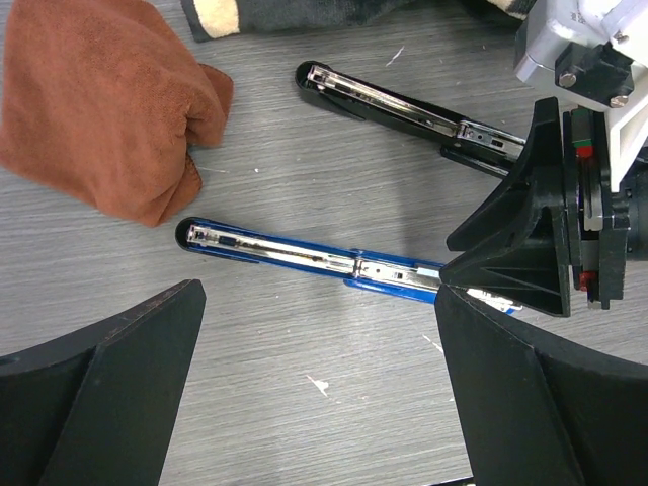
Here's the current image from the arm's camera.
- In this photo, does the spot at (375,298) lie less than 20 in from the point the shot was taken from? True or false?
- True.
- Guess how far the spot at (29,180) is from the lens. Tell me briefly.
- About 12.6 in.
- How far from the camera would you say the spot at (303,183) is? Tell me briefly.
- Close to 13.3 in.
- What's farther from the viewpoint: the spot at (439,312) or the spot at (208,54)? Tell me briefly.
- The spot at (208,54) is the more distant one.
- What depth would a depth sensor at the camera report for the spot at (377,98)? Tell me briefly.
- 12.7 in, roughly.
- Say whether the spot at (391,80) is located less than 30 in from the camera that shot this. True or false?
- True.
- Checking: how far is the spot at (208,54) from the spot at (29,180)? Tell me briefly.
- Roughly 7.1 in.
